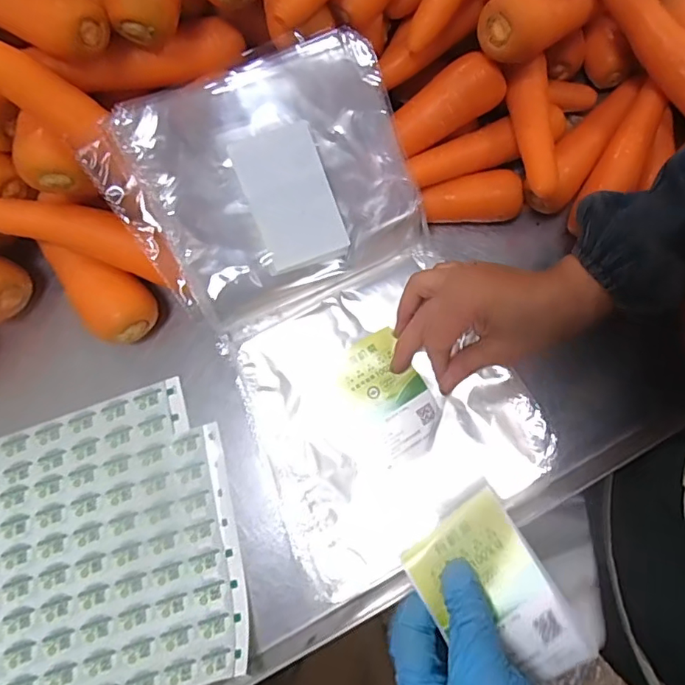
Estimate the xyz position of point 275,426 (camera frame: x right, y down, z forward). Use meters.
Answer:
(-0.047, 0.058, 0.429)

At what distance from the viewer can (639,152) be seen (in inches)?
14.97

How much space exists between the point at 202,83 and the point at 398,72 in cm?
14.8

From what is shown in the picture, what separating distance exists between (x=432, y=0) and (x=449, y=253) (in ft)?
0.645

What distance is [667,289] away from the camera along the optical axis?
0.309m

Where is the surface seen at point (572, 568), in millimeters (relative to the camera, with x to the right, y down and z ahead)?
(165, 154, 380)

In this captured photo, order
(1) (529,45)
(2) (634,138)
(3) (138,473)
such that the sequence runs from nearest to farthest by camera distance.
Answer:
(1) (529,45) → (2) (634,138) → (3) (138,473)

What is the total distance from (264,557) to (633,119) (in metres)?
0.457

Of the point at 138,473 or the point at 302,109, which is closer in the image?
the point at 302,109

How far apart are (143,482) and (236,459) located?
72mm

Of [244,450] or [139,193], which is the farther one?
[244,450]

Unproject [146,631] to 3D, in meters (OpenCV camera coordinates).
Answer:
(-0.133, 0.197, 0.439)

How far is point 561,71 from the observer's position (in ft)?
1.377

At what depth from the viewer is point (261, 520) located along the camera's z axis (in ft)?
1.435

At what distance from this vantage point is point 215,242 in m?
0.398

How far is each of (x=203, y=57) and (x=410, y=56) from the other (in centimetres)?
16.3

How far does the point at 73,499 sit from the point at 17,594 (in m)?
0.069

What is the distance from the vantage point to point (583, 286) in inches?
12.96

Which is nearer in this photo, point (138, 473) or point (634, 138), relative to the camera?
point (634, 138)

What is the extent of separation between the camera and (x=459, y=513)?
316mm

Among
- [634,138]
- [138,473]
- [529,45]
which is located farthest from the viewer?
[138,473]

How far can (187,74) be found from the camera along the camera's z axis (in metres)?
0.399

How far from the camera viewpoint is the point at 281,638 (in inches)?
16.80
